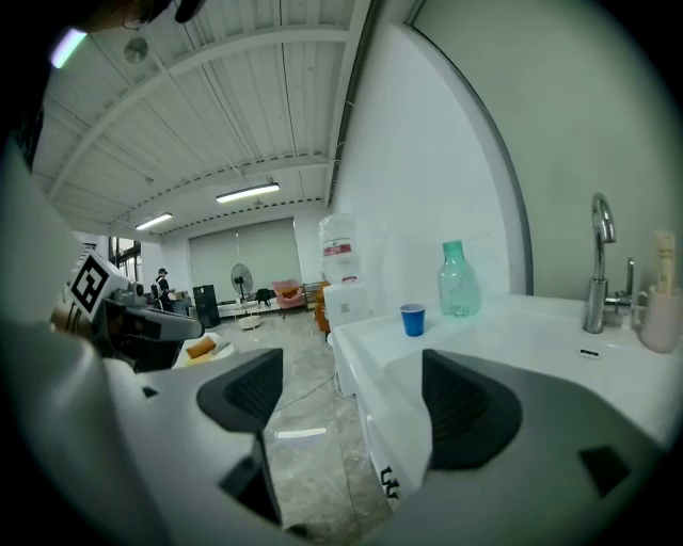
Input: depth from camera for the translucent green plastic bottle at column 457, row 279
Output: about 44 cm
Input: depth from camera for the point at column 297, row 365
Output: about 160 cm
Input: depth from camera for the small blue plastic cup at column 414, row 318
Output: about 40 cm
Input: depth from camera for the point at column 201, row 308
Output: about 322 cm
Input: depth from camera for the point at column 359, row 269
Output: about 115 cm
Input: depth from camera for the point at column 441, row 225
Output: about 64 cm
